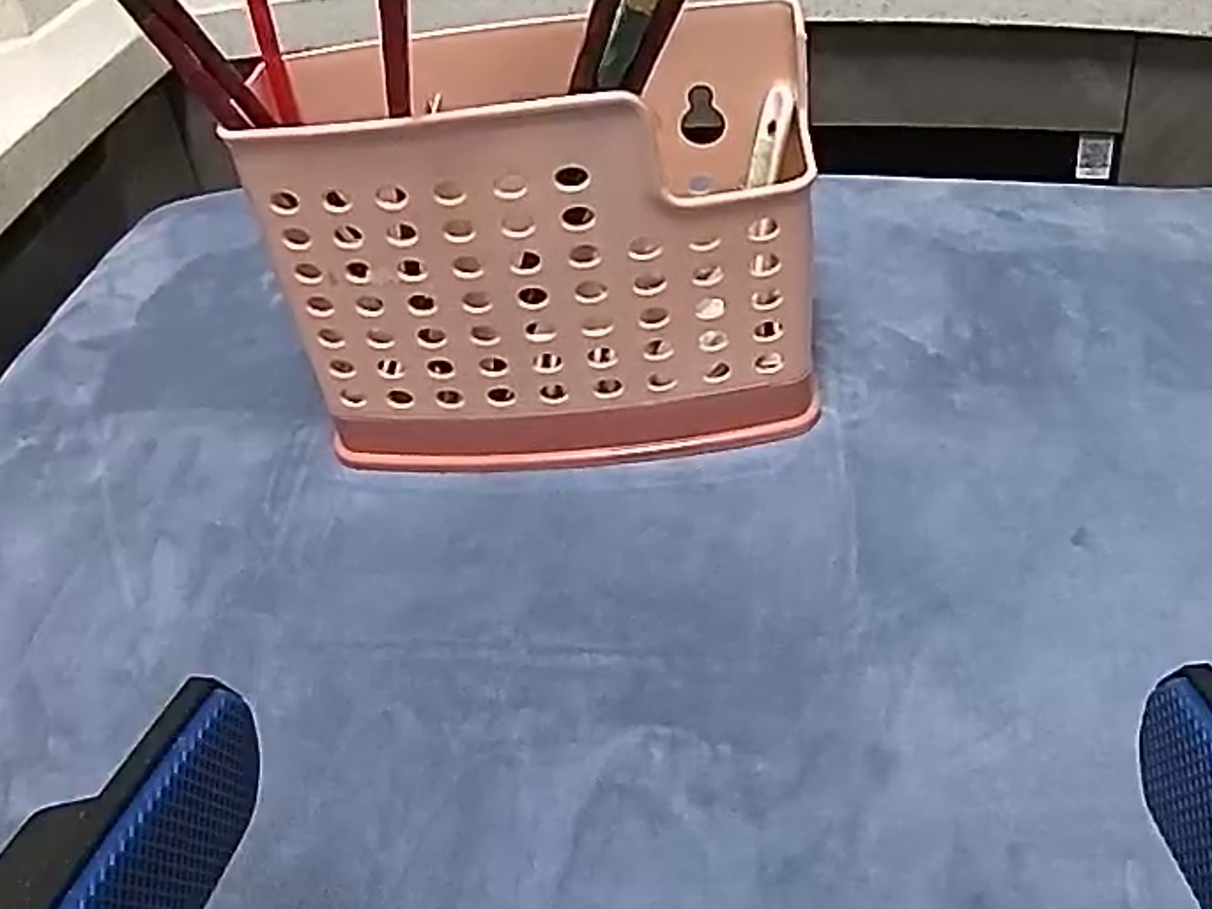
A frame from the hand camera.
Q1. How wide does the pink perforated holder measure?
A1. 7.0 in

